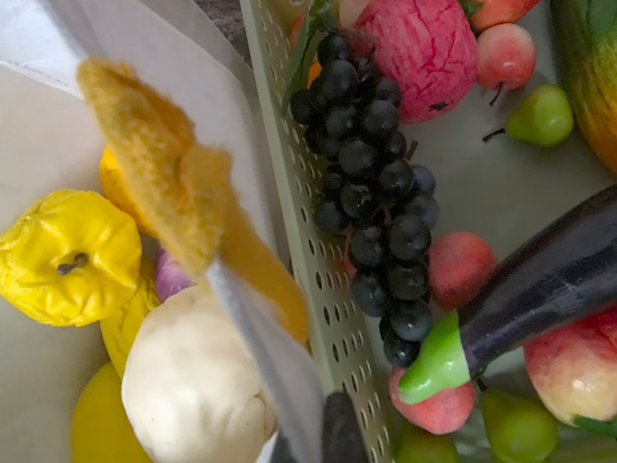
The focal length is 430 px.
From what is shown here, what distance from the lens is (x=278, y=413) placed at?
74 millimetres

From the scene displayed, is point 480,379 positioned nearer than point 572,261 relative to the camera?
No

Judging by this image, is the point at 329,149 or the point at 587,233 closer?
the point at 587,233

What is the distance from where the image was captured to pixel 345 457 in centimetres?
7.8

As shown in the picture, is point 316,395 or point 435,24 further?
point 435,24

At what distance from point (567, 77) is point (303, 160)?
153mm

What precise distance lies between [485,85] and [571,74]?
0.044 metres

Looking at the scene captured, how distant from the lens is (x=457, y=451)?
232 mm

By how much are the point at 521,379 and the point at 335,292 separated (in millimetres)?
108

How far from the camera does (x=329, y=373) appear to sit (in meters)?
0.191

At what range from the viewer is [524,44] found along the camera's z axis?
218mm

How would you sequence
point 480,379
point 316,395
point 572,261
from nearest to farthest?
point 316,395
point 572,261
point 480,379

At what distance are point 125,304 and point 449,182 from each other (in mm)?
194

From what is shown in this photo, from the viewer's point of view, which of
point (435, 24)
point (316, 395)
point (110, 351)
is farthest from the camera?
point (110, 351)

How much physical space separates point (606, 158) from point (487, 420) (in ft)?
0.451

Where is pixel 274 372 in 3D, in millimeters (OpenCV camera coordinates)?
(-6, 22, 76)

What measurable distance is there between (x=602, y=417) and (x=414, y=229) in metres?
0.107

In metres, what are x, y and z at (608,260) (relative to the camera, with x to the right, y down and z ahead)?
(0.121, 0.010, 0.171)

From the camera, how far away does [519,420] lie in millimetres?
210

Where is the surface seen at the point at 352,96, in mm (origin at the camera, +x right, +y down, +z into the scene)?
(22, -63, 205)

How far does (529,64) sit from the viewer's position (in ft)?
0.723

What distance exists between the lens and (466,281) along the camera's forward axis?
0.203 m

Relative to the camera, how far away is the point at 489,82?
0.231 metres
